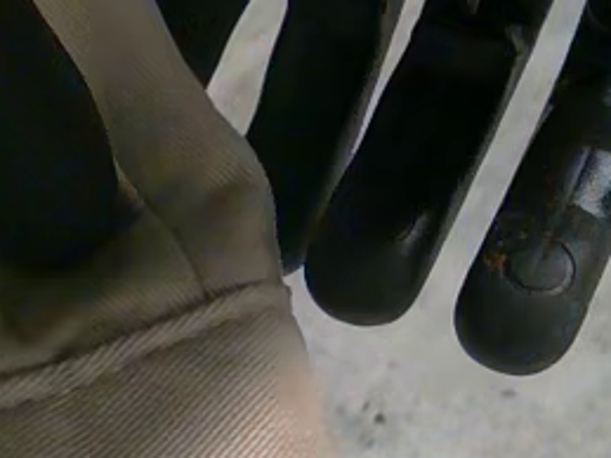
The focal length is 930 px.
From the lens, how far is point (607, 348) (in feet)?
1.559

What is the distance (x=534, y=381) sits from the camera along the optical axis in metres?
0.480

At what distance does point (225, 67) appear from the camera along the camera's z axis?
546 mm

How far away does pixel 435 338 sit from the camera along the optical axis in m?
0.494

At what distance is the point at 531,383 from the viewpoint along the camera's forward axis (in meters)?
0.480

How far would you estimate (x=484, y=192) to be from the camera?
504mm

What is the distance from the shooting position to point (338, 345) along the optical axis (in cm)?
50.4
